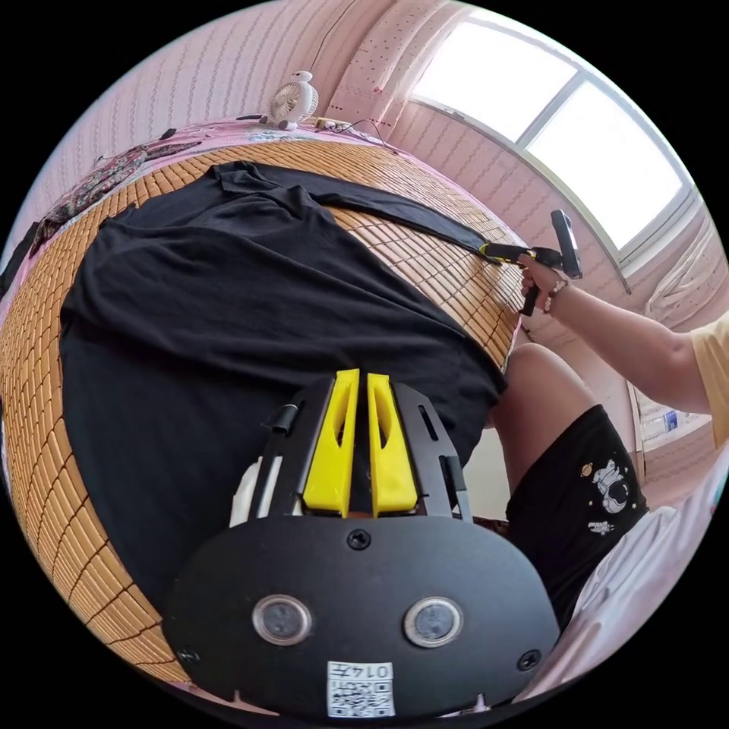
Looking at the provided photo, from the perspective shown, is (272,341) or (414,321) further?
(414,321)

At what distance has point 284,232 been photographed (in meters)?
0.216

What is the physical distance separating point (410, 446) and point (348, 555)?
0.151ft

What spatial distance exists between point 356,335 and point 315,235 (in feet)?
0.483

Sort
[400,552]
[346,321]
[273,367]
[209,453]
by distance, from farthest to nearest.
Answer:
1. [346,321]
2. [273,367]
3. [209,453]
4. [400,552]

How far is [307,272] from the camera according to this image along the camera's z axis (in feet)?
0.698

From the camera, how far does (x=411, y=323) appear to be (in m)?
0.236

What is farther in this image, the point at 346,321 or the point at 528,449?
the point at 528,449

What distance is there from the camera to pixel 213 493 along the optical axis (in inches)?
4.74

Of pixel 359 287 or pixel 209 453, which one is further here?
pixel 359 287

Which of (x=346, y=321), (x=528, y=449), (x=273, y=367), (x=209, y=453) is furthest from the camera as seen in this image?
(x=528, y=449)

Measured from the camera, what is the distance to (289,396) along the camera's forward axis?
0.554 feet

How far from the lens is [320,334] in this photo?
19.7 centimetres

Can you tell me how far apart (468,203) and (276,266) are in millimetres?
894

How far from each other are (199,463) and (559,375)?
47.5 centimetres

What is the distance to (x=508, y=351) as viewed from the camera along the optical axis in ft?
1.039

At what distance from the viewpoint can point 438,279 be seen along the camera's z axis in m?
0.311

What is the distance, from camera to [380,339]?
0.216 m

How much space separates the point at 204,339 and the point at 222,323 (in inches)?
0.88

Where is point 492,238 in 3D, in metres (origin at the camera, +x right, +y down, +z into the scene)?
(0.402, -0.427, 0.540)

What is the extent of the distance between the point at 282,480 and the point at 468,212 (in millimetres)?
879

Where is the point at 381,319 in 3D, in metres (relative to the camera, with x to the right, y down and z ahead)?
(0.016, -0.057, 0.227)

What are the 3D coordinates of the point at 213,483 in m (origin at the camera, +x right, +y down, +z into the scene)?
(-0.115, 0.083, 0.123)
